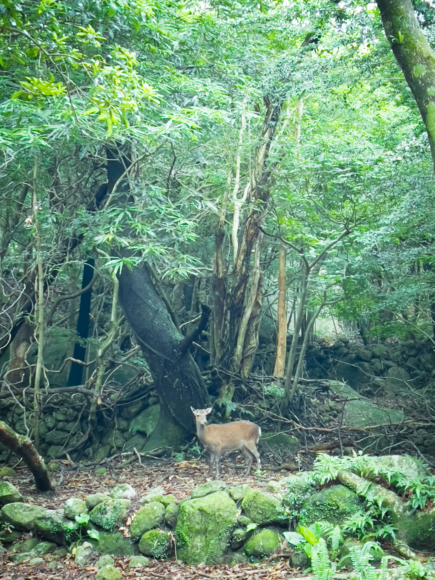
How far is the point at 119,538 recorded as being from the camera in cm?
591

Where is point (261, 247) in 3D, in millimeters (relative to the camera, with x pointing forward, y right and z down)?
(11383, 993, -967)

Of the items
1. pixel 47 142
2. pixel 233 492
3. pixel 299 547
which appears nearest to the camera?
pixel 299 547

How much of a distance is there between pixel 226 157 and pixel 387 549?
7.36m

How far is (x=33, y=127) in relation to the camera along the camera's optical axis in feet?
21.1

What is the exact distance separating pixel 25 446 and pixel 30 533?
3.42 ft

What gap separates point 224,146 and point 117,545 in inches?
278

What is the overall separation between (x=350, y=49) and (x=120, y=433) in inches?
316

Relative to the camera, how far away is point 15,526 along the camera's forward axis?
20.2ft

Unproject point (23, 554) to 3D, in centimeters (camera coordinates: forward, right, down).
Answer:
(586, -227, 309)

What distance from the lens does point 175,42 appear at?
7.17 meters

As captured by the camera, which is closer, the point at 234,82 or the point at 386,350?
the point at 234,82

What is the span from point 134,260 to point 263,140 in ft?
13.6

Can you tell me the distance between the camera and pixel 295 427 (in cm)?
890

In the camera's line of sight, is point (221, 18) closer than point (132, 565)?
No

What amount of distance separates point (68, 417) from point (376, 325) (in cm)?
721

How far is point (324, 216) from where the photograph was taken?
1040cm

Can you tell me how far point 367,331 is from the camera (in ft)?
43.7

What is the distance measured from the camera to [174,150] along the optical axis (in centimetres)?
832

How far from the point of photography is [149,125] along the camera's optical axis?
7043 mm

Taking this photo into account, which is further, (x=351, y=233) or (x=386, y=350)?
(x=386, y=350)

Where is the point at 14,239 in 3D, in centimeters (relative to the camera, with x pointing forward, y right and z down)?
(1111, -449, -112)

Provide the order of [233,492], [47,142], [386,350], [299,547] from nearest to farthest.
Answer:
[299,547], [233,492], [47,142], [386,350]
